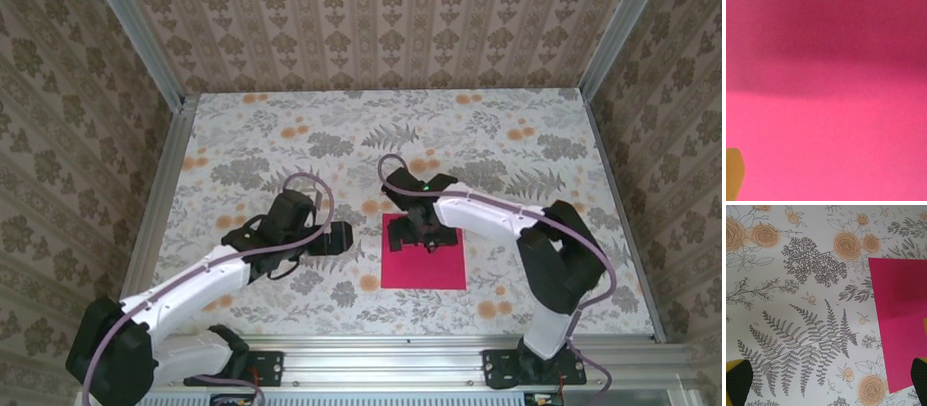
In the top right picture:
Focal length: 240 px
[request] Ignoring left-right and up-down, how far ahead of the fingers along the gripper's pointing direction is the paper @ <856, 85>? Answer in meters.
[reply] The approach depth from the fingertips to the paper @ <856, 85> is about 0.039 m.
